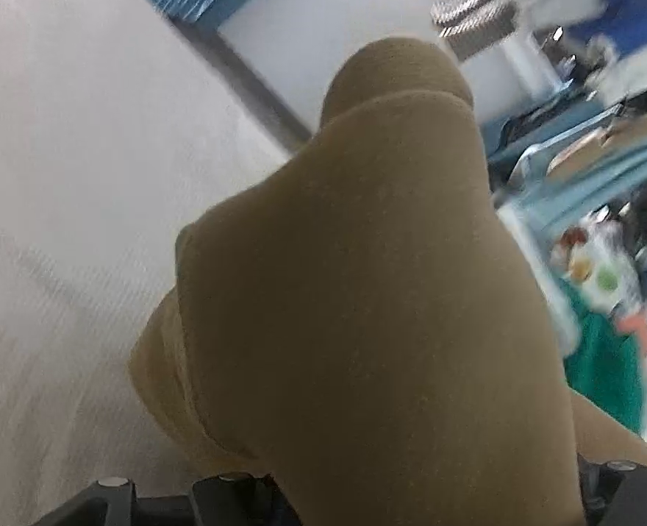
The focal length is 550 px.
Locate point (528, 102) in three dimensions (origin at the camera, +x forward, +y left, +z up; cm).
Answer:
(233.0, -90.0, 74.9)

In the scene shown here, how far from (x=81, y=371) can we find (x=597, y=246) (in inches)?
64.82

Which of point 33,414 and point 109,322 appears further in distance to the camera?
point 109,322

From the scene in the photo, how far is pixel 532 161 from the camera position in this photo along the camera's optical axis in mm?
1626

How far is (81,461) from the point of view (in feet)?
1.025

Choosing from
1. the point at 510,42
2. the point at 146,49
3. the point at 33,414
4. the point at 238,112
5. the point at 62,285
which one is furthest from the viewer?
the point at 510,42

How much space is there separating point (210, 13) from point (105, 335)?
1.986 metres

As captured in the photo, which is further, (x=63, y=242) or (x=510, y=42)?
(x=510, y=42)

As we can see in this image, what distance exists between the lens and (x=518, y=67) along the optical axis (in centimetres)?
223.0

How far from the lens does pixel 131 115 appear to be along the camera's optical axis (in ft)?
1.775

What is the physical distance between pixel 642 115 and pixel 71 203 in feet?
4.573

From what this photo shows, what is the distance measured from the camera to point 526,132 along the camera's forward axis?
153.8cm

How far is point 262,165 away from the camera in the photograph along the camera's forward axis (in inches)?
28.01

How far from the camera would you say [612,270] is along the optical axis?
163.0cm

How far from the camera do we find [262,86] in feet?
7.766

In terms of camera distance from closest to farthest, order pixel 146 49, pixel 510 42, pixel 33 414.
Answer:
pixel 33 414 → pixel 146 49 → pixel 510 42

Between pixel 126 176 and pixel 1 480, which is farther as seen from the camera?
pixel 126 176

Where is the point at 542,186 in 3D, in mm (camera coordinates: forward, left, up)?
(1467, -608, 226)

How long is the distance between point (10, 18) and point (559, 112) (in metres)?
1.411

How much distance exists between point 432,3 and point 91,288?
2105mm

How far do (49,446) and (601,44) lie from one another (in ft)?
4.373

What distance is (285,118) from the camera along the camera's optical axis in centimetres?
244.1

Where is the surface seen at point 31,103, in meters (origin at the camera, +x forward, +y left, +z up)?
(0.433, 0.266, 0.146)
